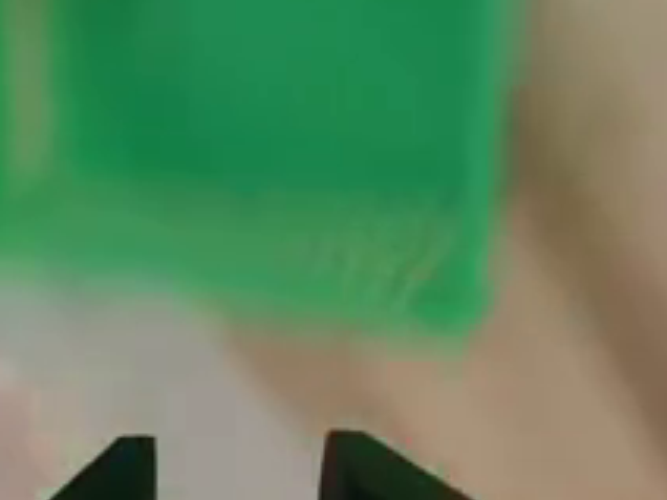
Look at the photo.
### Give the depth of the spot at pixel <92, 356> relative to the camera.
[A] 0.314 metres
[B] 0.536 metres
A

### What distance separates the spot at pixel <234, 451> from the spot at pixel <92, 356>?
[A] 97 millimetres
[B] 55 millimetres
B

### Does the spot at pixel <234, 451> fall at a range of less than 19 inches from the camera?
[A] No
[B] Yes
B

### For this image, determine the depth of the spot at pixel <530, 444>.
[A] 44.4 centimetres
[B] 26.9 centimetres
B

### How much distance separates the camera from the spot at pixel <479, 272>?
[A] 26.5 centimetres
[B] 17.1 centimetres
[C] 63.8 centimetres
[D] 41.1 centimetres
A

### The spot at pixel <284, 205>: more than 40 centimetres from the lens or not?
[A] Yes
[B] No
B

